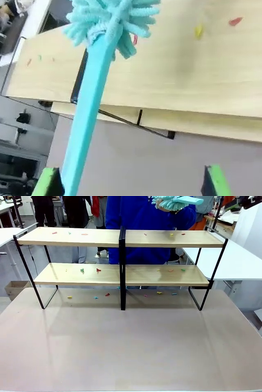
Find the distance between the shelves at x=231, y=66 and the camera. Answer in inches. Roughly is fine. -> Around 12 in.
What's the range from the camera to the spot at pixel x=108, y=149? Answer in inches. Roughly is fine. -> I'd say 33 in.
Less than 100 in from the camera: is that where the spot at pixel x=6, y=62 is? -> yes
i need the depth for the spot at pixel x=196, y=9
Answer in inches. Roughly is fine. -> 14 in.
